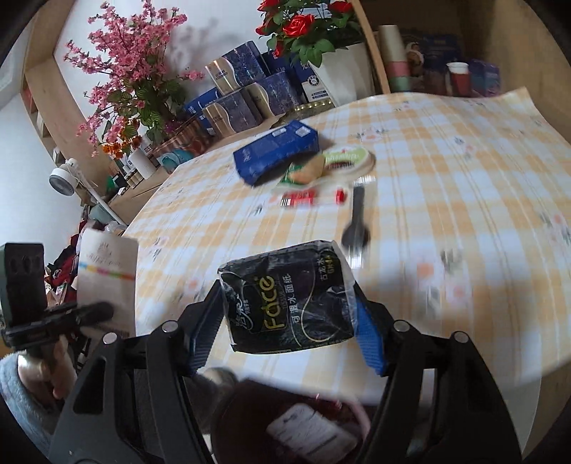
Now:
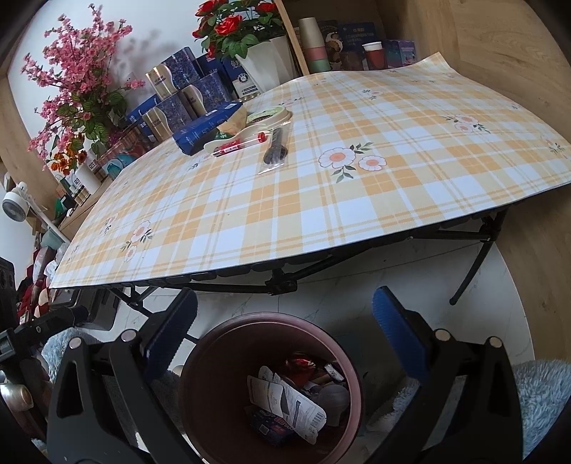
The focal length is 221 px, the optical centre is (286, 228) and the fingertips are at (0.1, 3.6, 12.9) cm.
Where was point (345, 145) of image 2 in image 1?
[436, 248]
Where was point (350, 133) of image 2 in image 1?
[443, 226]
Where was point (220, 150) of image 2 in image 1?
[289, 200]
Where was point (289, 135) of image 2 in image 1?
[373, 204]
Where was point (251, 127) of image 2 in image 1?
[328, 180]
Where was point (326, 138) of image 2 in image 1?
[416, 227]
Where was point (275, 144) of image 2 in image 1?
[356, 219]
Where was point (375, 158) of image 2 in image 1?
[462, 287]
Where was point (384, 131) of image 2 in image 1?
[479, 232]
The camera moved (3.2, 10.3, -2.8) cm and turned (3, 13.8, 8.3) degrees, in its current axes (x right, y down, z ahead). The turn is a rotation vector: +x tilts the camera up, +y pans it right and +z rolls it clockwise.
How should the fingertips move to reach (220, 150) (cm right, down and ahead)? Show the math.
Match in image 1: (289, 200)
Lens distortion: too large to triangulate
Depth ≈ 30.9 cm
Right of the camera ≈ -10.0 cm
Down from the camera ≈ -12.0 cm
From the fingertips = (right, down, depth) − fingertips = (-10.0, -12.0, 30.9) − (0.1, 3.6, 12.9) = (-10.1, -15.6, 18.0) cm
Between the fingers? no
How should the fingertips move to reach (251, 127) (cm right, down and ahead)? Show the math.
Match in image 1: (328, 180)
Lens distortion: too large to triangulate
Depth ≈ 31.0 cm
Right of the camera ≈ -5.3 cm
Down from the camera ≈ -15.5 cm
From the fingertips = (right, down, depth) − fingertips = (-5.3, -15.5, 31.0) − (0.1, 3.6, 12.9) = (-5.4, -19.1, 18.1) cm
Between the fingers? no
